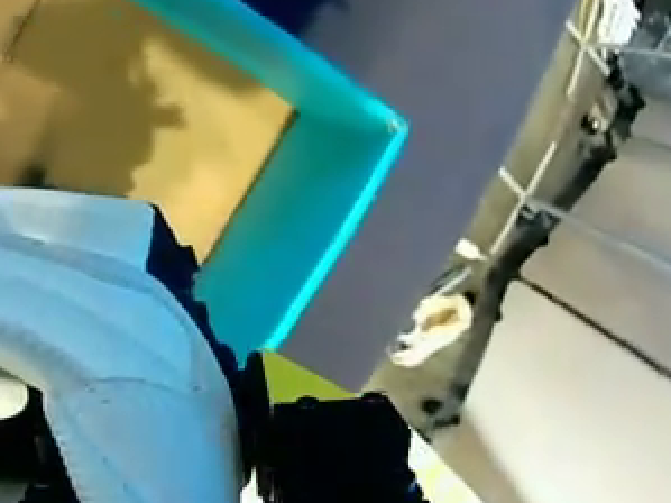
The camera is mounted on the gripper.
Operator: Compute the depth difference, pixel column 519, row 477 minus pixel column 290, row 176. Use inches. Answer in JSON.
Robot: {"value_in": 44.0}
Operator: Compute the depth difference, pixel column 212, row 216 minus the box at pixel column 46, row 108. Use inches. Answer in JSON.
Robot: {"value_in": 3.5}
Operator: Compute the depth difference, pixel column 607, row 302 minus pixel column 274, row 122. Use inches. Answer in JSON.
Robot: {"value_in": 38.5}
Operator: Tell me the distance from the camera to pixel column 557, row 270. Use inches. Answer in JSON.
Robot: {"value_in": 60.3}
Operator: Along the viewing direction, how far away is pixel column 299, row 295? Use inches. Answer in JSON.
Robot: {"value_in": 10.3}
